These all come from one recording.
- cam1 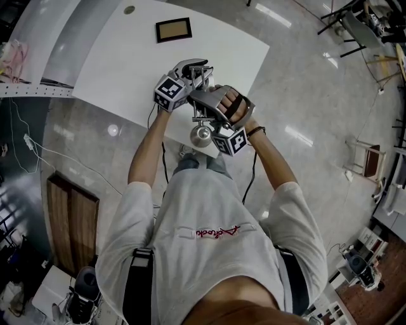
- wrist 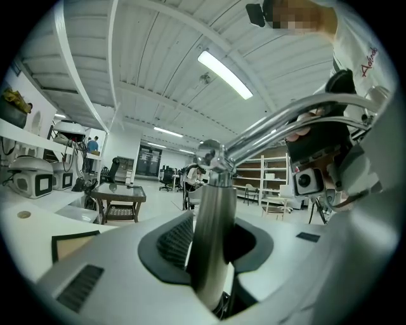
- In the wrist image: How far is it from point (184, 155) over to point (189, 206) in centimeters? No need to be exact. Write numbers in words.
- three hundred fifty-four centimetres
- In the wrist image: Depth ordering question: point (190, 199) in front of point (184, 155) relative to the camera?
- yes
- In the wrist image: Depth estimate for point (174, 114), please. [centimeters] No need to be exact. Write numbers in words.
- three hundred one centimetres
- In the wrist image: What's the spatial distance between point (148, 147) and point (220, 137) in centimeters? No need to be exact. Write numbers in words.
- three hundred fifty-six centimetres
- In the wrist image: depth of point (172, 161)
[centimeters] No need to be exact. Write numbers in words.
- four hundred sixty-one centimetres
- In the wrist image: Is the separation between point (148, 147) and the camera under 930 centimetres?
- yes
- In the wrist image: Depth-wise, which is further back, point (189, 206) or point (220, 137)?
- point (220, 137)
